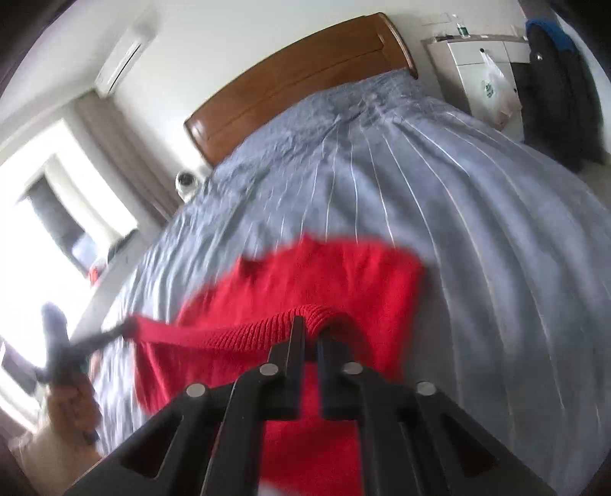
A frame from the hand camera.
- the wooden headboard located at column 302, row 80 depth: 119.5 centimetres
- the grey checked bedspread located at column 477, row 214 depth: 21.3 centimetres
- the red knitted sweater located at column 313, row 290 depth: 26.7 centimetres
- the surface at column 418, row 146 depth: 38.9 centimetres
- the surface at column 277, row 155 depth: 97.4 centimetres
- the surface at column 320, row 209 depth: 39.9 centimetres
